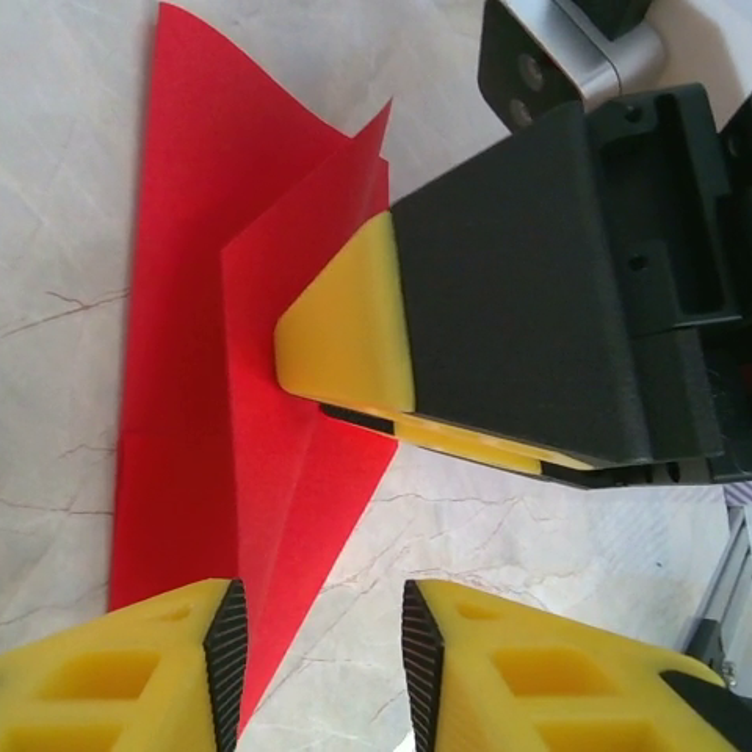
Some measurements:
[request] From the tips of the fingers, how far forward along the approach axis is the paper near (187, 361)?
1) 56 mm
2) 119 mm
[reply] 1
